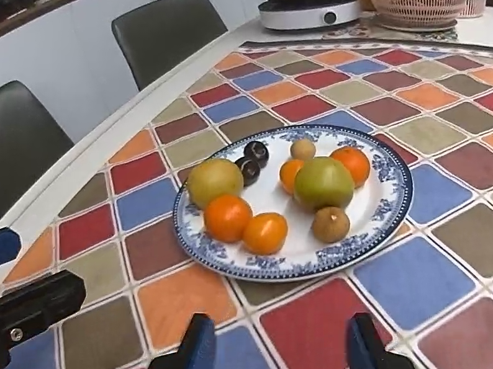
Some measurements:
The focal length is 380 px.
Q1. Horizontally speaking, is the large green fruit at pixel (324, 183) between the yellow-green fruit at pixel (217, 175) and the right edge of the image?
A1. Yes.

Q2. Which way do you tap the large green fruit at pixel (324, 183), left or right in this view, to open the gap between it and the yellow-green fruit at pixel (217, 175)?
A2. Right.

